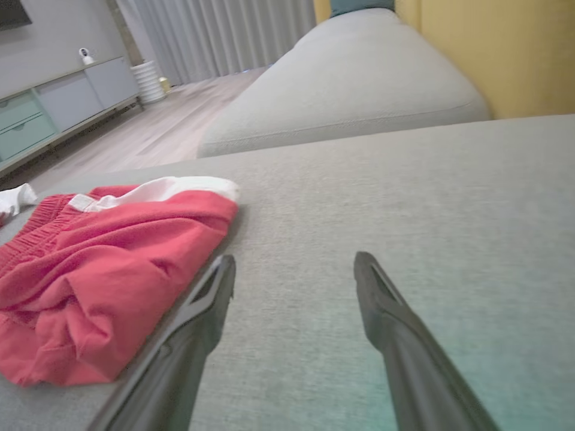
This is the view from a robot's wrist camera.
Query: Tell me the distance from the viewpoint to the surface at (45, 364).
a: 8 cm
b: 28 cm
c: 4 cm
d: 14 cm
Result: d: 14 cm
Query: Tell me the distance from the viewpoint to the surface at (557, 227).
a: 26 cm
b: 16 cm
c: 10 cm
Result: b: 16 cm
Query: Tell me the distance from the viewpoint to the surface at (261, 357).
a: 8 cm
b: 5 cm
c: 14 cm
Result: c: 14 cm
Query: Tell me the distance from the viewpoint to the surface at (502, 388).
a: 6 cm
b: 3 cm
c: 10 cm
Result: c: 10 cm
